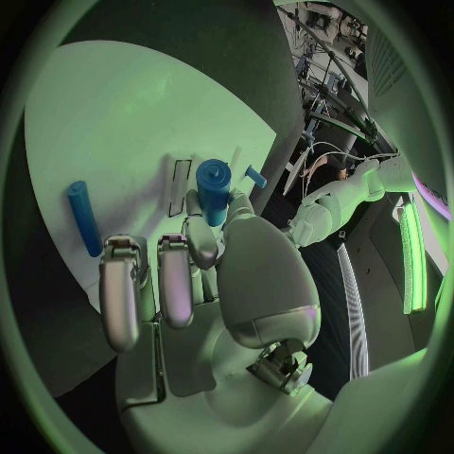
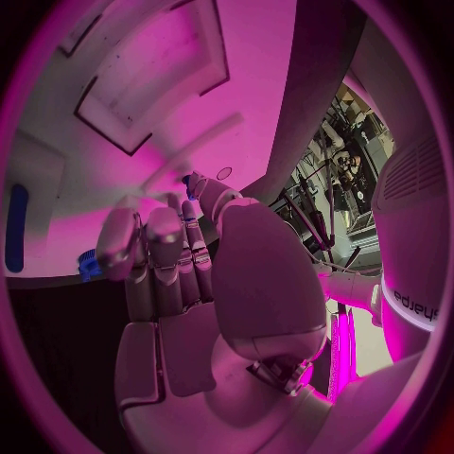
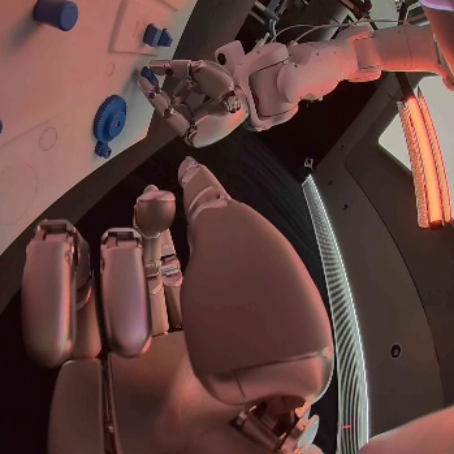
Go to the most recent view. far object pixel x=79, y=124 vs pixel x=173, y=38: pixel x=173, y=38
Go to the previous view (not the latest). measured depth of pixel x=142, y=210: 129 millimeters
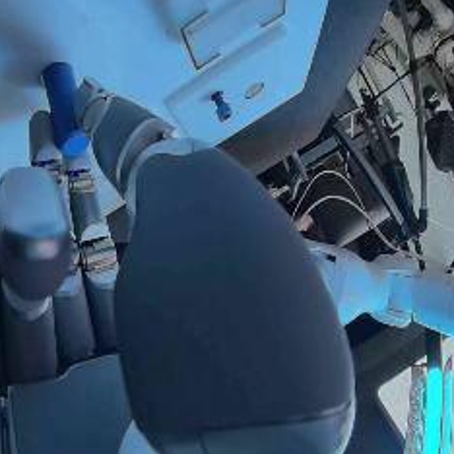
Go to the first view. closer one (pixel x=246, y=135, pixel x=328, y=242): pixel x=246, y=135
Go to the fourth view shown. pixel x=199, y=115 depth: 241 millimeters
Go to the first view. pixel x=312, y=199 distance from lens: 320 millimeters
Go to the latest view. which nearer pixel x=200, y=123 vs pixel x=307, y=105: pixel x=200, y=123
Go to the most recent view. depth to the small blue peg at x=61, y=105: 96 millimeters
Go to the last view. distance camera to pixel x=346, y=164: 1586 millimeters
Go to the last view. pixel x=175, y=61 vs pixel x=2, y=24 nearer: pixel x=2, y=24
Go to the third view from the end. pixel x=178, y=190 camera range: 137 millimeters
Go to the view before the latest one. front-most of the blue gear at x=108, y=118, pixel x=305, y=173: the blue gear at x=108, y=118
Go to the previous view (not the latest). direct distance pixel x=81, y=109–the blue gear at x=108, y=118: 46 millimeters
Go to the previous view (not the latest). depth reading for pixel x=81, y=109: 139 millimeters
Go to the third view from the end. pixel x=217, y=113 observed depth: 85 millimeters
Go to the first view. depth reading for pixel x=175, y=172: 109 millimeters
